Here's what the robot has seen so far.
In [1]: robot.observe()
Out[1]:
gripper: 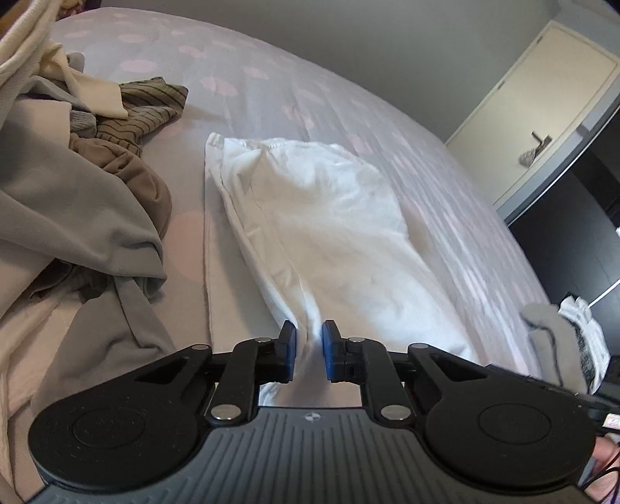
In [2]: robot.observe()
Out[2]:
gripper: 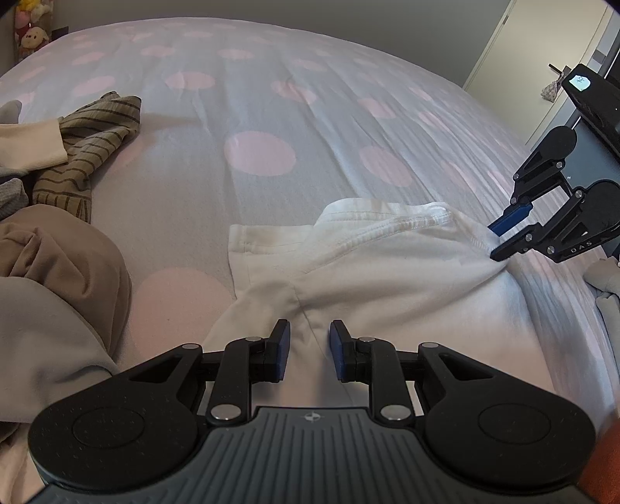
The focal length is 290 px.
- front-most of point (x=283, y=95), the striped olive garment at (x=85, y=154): striped olive garment at (x=85, y=154)
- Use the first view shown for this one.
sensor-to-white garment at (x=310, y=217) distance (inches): 11.2
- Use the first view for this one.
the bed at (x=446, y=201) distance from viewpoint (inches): 25.0
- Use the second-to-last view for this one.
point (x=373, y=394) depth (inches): 2.7
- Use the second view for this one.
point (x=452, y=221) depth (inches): 8.9
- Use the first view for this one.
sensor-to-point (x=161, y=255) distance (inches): 6.7
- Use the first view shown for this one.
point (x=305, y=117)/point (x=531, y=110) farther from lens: point (x=531, y=110)
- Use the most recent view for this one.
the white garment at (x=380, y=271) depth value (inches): 7.5
